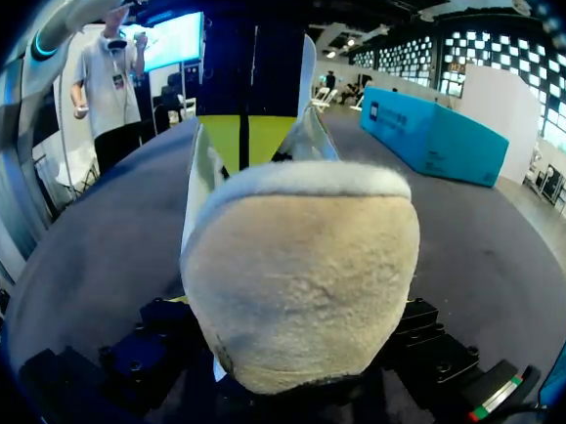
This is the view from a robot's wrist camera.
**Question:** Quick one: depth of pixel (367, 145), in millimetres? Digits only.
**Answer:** 432

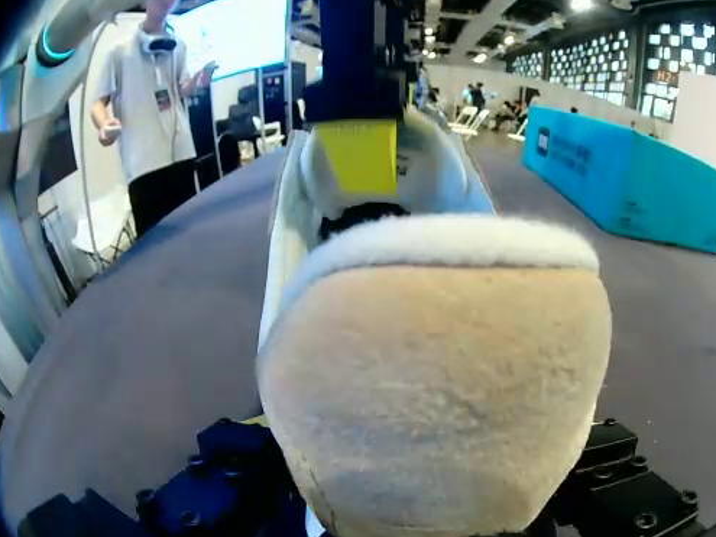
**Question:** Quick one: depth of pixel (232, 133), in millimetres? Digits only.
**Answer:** 3043

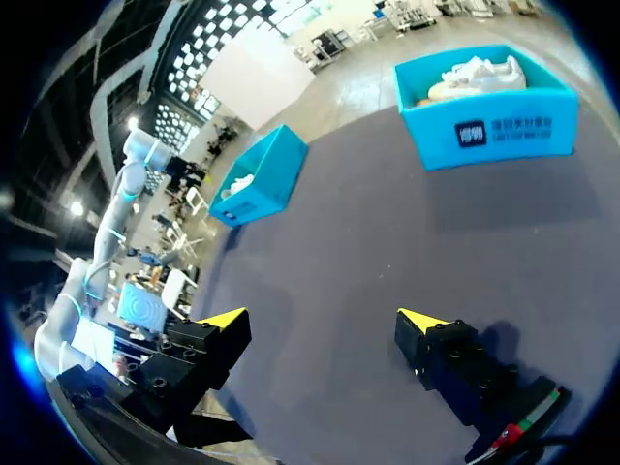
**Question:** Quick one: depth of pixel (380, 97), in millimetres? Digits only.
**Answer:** 2244

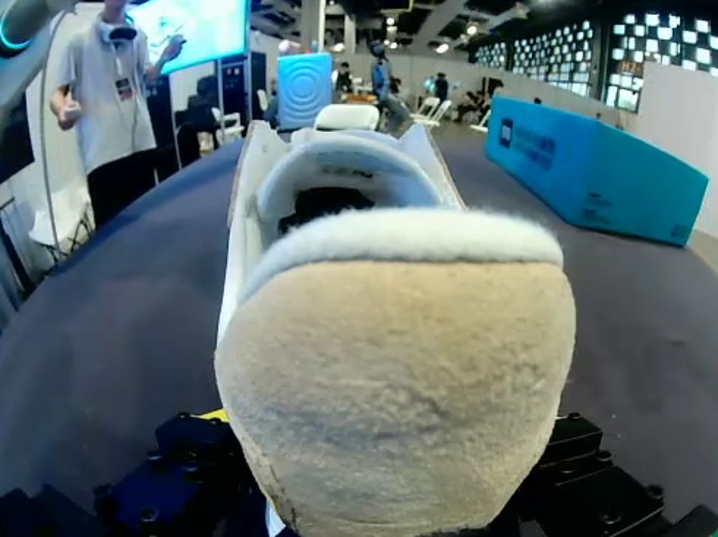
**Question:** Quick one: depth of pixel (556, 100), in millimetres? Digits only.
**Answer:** 4838

